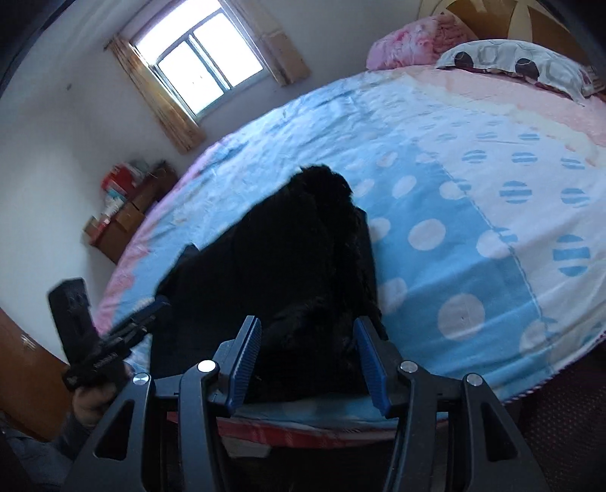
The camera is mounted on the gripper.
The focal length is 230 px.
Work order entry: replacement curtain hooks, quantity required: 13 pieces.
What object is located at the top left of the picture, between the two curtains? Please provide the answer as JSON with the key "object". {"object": "window"}
Is the point near [288, 250] less than 0.08 metres out from the lens? True or false? False.
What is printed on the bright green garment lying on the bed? The garment lying on the bed is black, not bright green, and no print is visible on it.
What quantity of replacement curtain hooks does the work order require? 13 pieces
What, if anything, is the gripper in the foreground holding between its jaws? Nothing; its jaws are open.
